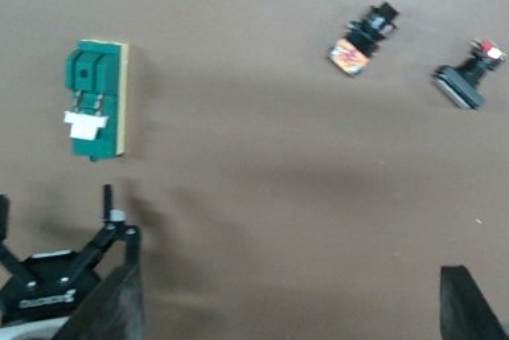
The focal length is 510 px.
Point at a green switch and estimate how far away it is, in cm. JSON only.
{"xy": [95, 68], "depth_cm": 50.0}
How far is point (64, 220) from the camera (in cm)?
57.6
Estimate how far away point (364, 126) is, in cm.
53.4
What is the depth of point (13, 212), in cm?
57.9
